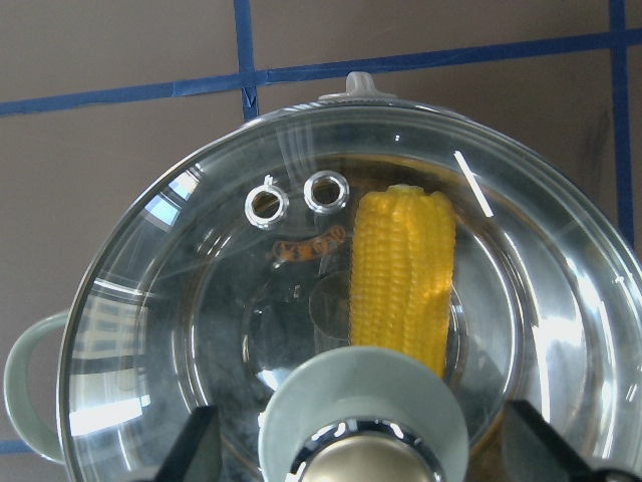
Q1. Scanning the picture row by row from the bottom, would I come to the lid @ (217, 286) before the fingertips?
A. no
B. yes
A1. A

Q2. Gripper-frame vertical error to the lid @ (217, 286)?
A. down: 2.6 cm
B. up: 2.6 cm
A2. B

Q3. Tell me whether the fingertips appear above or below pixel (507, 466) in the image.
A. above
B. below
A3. A

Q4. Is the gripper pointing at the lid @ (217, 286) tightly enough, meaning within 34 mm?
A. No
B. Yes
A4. A

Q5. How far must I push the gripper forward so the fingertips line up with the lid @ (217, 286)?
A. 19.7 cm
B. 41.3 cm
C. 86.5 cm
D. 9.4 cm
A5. D

